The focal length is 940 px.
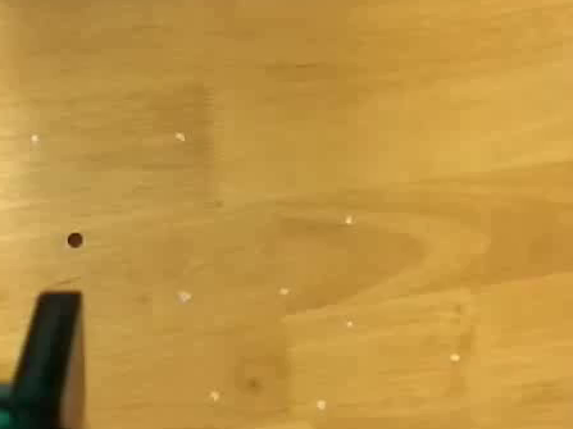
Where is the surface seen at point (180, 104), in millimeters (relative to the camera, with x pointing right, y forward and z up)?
(-61, 533, 63)

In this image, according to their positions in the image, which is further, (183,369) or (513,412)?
(513,412)

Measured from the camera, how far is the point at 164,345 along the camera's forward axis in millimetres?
572

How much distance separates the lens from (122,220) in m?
0.543

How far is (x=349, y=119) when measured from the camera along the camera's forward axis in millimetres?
563

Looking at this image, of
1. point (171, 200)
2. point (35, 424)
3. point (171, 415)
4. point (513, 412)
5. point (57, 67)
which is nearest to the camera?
point (35, 424)

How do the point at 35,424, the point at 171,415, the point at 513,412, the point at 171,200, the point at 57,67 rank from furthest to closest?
the point at 513,412 > the point at 171,415 > the point at 171,200 > the point at 57,67 > the point at 35,424

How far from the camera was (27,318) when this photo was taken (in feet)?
1.784

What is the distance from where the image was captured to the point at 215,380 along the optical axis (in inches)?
23.19

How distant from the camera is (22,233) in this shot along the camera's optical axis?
52.9 centimetres

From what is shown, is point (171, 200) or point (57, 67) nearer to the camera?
point (57, 67)

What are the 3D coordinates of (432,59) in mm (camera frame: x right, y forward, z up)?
(84, 567, 90)

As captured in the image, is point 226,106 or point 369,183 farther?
point 369,183

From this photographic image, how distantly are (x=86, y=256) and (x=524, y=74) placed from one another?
283 millimetres

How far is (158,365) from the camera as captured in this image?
57.5cm

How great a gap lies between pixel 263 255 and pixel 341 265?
0.051m

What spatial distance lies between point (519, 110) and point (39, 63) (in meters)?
0.289

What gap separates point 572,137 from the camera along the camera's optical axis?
60.7 centimetres

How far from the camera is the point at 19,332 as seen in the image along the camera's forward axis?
545 millimetres

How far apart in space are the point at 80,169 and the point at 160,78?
69 mm

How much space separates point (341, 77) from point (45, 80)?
0.557 ft

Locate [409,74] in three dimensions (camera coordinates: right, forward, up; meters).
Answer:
(0.070, 0.566, 0.081)

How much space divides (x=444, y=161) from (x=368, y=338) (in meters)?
0.121
